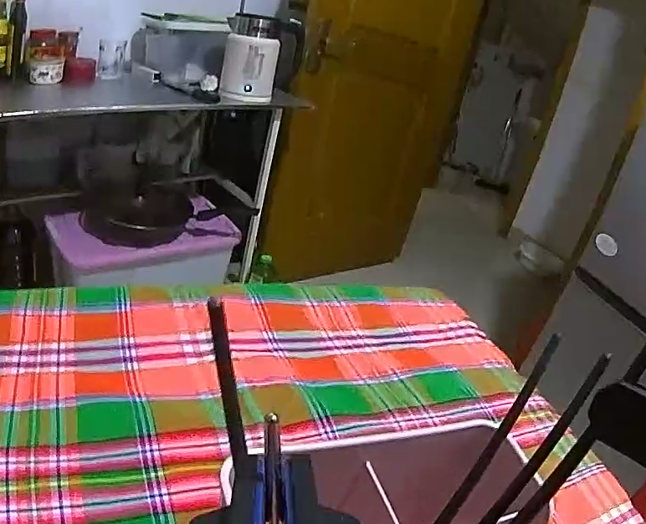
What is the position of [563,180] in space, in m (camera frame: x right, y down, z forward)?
(1.422, -0.520, 2.795)

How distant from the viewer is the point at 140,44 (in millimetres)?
1433

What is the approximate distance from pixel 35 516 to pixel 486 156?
401.9 cm

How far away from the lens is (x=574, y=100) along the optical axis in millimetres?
2651

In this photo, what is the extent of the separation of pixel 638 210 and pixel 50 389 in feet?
3.878

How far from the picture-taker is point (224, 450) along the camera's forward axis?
1.111 ft

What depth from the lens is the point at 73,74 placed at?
1.249 metres

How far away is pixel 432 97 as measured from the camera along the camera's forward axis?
194.1 centimetres

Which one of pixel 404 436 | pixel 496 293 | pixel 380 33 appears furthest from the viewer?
pixel 496 293

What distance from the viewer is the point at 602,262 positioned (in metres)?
1.118

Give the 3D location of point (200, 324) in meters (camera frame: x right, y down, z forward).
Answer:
(-0.117, 0.059, 0.481)

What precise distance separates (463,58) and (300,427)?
193.5 centimetres

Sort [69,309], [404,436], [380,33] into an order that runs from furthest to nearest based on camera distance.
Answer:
[380,33]
[69,309]
[404,436]

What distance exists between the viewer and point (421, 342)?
550 mm

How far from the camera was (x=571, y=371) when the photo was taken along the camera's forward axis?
3.902 ft

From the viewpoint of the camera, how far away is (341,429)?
1.254ft

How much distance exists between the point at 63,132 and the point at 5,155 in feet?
0.602

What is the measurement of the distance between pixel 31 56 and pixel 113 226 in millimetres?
560

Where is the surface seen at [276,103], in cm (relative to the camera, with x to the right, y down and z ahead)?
(-12.0, -43.7, 136.0)

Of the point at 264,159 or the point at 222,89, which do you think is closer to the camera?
the point at 222,89

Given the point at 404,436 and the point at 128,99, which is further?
the point at 128,99

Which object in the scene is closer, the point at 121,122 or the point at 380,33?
the point at 121,122

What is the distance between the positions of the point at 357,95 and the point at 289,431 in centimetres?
148.5
